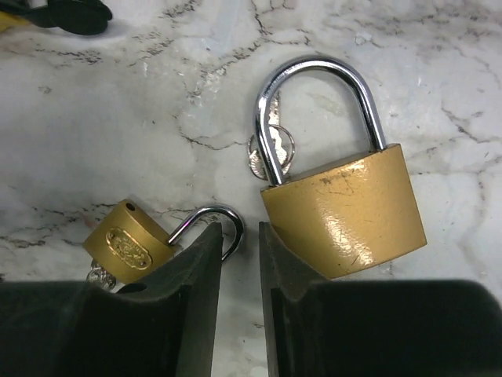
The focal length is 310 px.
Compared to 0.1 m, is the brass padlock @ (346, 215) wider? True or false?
False.
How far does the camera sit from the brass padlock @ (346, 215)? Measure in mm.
136 mm.
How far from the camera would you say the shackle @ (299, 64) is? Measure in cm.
14.0 cm.
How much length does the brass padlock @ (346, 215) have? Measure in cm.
10.1 cm.
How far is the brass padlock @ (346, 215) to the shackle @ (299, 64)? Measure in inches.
2.8 in.
